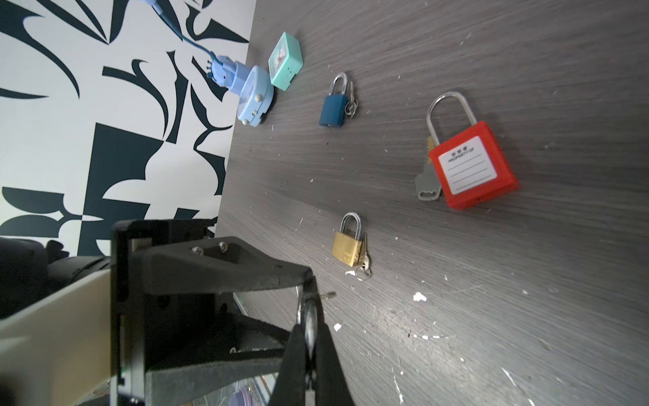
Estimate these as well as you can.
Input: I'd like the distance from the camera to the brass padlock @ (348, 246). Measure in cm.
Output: 24.6 cm from the camera.
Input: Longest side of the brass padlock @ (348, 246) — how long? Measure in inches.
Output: It's about 2.1 in long.
